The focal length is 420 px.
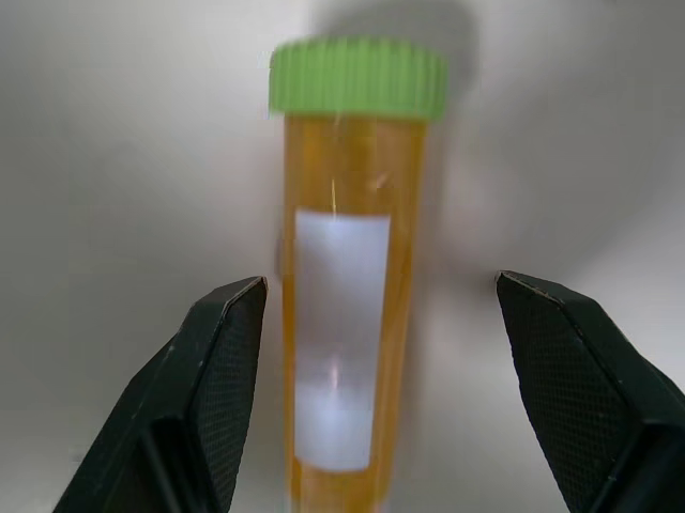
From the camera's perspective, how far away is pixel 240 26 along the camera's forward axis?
94mm

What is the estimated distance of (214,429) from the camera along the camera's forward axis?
6.5 centimetres

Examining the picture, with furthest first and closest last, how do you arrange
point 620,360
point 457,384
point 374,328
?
1. point 457,384
2. point 374,328
3. point 620,360

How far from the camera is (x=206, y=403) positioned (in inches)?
2.46

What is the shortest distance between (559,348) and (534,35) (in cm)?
6.6

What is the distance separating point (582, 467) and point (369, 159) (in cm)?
6.2

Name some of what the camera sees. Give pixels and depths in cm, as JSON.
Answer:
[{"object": "loose yellow tube", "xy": [349, 320], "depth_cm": 8.1}]

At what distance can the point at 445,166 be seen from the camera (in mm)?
99

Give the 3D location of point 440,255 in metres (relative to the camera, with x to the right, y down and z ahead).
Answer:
(0.025, 0.000, 0.105)

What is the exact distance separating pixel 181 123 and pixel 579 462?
0.347 ft

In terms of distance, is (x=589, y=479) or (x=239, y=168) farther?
(x=239, y=168)

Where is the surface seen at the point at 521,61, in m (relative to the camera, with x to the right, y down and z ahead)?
(0.040, -0.043, 0.092)

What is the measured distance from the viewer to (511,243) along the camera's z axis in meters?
0.102

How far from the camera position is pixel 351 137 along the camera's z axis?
0.076 m

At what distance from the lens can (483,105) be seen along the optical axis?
3.74 inches

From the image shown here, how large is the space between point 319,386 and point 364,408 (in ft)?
0.035

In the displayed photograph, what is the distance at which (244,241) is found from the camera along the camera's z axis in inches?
4.25
